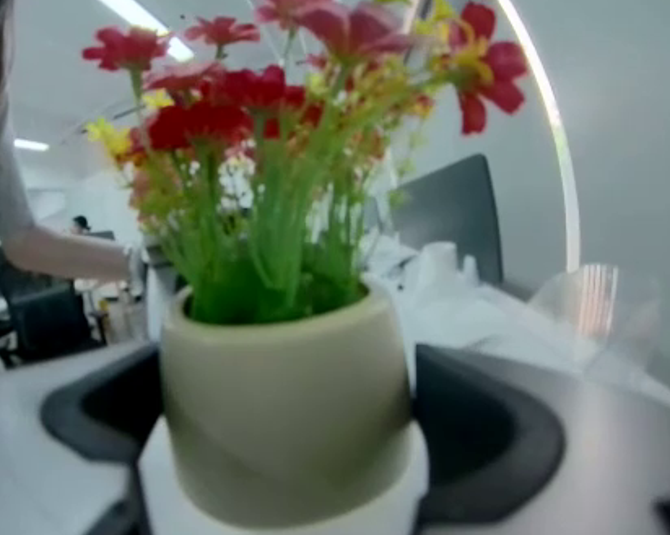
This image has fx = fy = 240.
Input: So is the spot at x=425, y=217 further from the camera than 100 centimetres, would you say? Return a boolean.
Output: False
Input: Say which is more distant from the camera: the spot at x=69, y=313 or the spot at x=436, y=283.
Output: The spot at x=69, y=313
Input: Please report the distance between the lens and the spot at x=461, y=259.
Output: 54.6 centimetres
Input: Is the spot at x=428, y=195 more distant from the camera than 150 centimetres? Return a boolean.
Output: False
